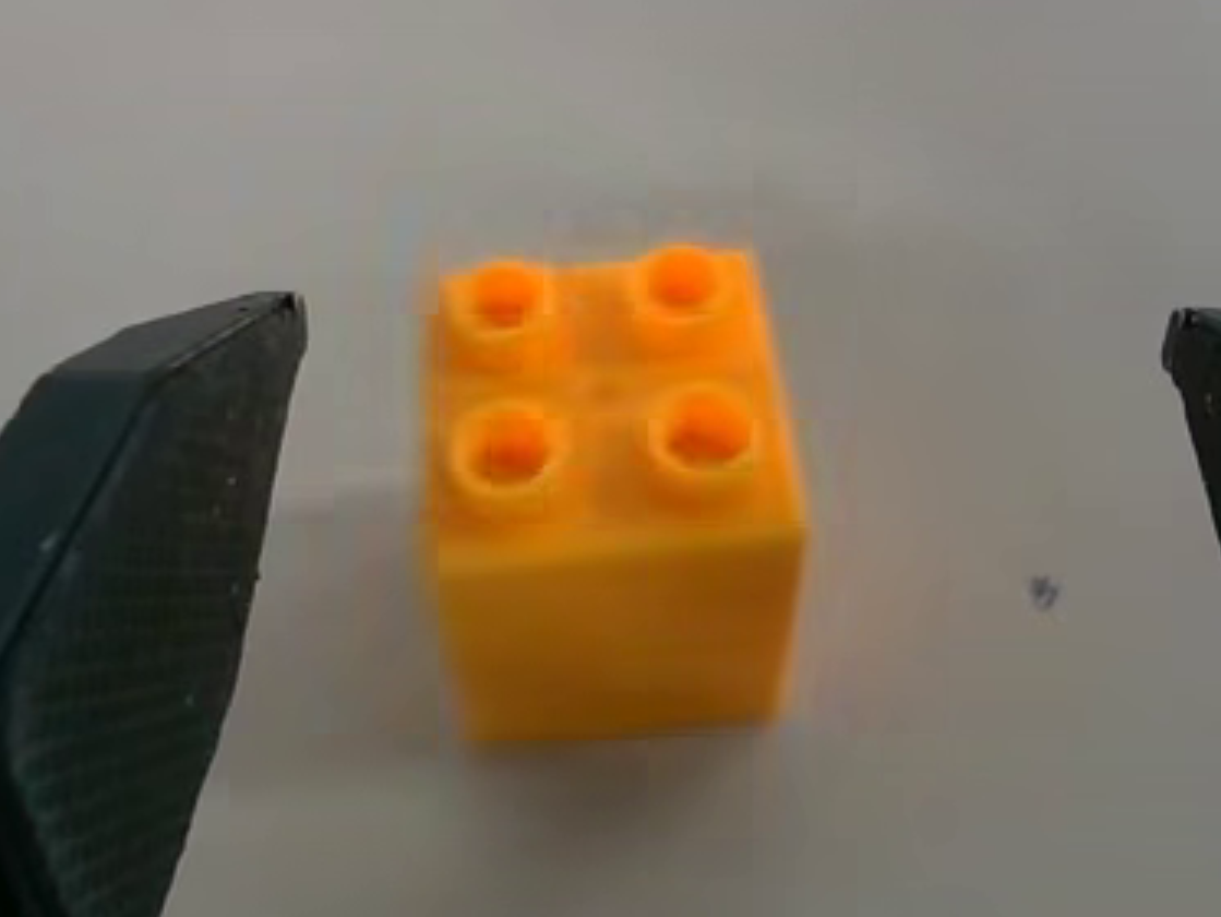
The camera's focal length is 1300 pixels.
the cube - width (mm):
33
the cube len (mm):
49
